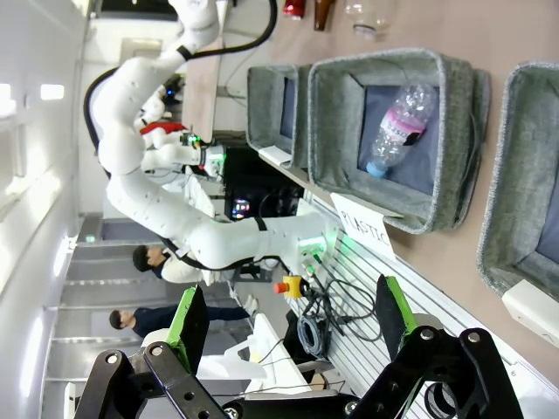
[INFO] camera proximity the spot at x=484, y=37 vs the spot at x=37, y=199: the spot at x=484, y=37
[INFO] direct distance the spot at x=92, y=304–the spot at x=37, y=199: 1453mm
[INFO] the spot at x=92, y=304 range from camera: 3370mm
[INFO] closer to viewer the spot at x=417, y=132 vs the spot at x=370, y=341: the spot at x=417, y=132
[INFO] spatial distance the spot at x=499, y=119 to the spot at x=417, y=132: 128mm
